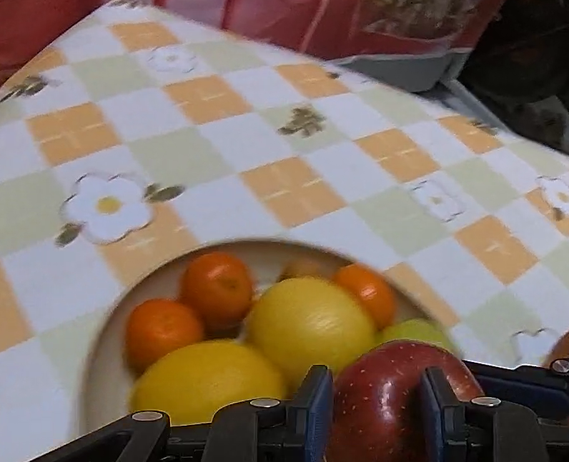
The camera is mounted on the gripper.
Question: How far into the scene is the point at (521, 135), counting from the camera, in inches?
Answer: 57.0

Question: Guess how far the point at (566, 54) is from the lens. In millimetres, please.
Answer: 1217

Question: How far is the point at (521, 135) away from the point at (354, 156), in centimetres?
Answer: 124.6

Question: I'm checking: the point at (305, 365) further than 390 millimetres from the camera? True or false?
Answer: False

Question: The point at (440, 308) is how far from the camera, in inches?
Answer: 12.6

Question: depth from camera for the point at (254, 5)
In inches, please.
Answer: 32.9

